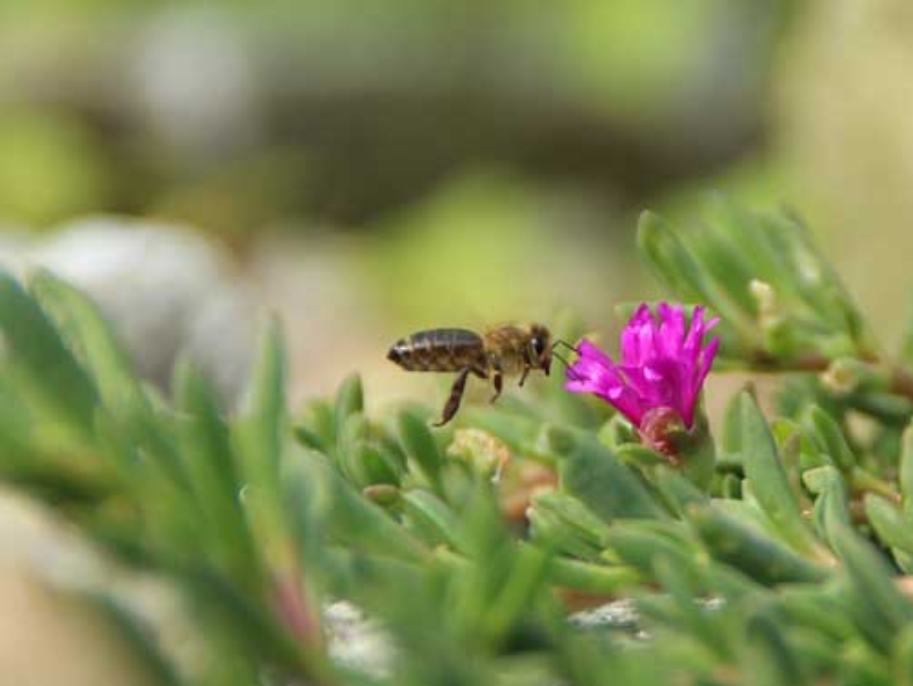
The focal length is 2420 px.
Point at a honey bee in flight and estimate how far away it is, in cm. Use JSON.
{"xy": [475, 357], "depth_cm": 21.2}
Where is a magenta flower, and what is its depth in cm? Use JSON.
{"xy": [652, 370], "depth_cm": 17.5}
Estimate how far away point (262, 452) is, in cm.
15.3
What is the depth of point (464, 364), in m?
0.212
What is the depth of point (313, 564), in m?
0.152
